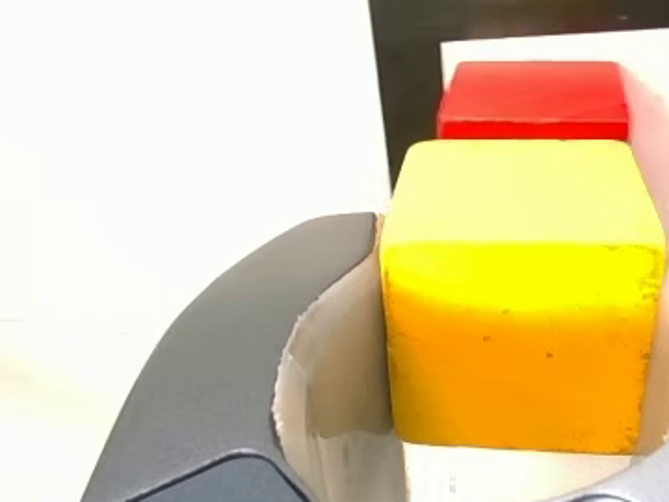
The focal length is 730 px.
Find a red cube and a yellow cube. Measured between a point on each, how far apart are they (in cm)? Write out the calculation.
Red cube: pixel (495, 101), depth ~ 16.0 cm
Yellow cube: pixel (524, 250), depth ~ 9.8 cm
Difference in the image plane ~ 3.7 cm
Depth difference = 16.0 - 9.8 = 6.2 cm
Distance = sqrt(difference in the image plane**2 + depth difference**2) = sqrt(3.7**2 + 6.2**2) = 7.2 cm
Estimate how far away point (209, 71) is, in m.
0.201
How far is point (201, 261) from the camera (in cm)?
23.8
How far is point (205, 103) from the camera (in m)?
0.206
